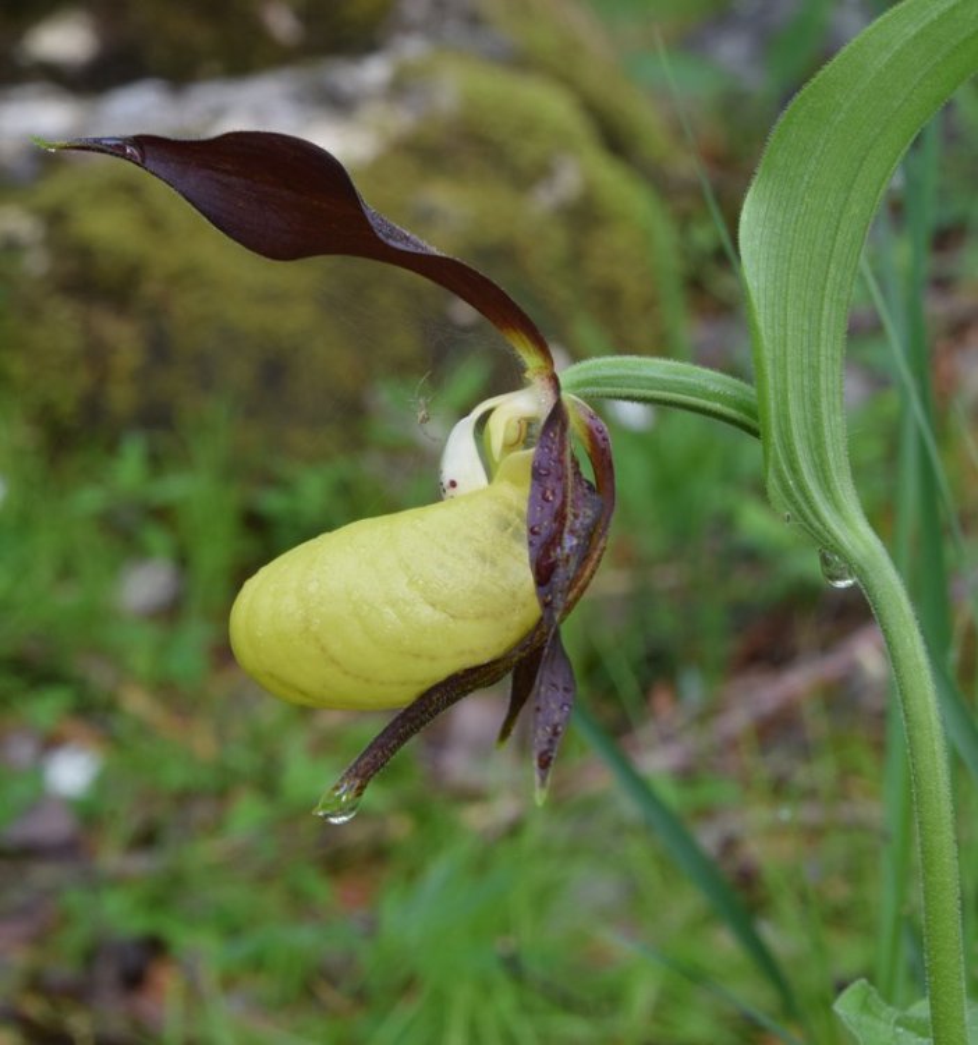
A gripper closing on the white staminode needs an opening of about 0.6 centimeters.
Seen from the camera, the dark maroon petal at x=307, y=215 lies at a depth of 20.9 centimeters.
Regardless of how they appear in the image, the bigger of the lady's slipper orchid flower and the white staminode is the lady's slipper orchid flower.
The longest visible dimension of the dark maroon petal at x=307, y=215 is 5.6 centimeters.
